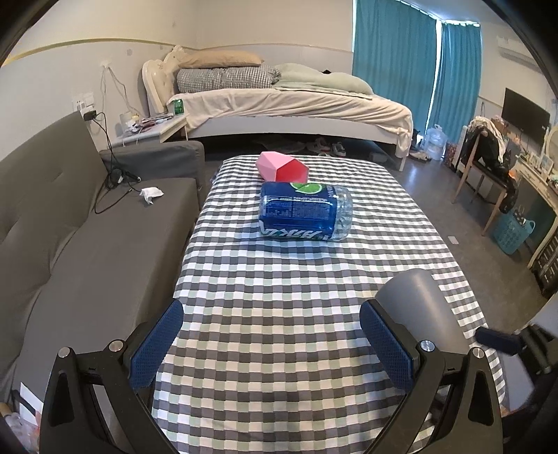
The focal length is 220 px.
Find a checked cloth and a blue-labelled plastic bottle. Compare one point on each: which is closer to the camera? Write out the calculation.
Checked cloth: pixel (272, 364), depth: about 16.6 cm
Blue-labelled plastic bottle: pixel (293, 210), depth: about 23.9 cm
Depths: 16.6 < 23.9
Answer: checked cloth
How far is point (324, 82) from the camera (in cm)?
158.1
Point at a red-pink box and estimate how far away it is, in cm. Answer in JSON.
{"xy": [274, 166], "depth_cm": 31.9}
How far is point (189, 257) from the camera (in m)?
0.254
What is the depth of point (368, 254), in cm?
26.0
